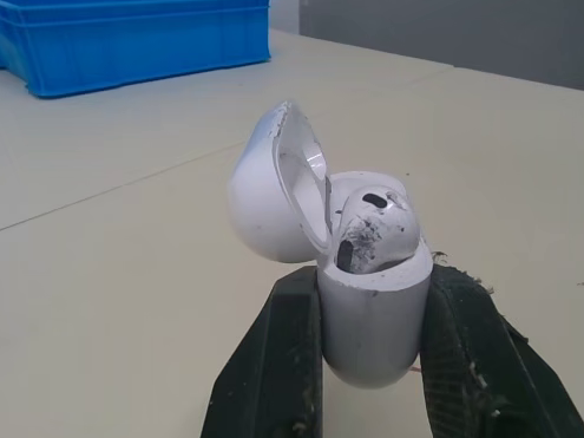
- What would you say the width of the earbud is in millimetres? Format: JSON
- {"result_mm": 14}
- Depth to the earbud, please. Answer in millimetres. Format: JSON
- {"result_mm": 76}
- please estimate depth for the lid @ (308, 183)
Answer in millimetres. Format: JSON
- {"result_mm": 87}
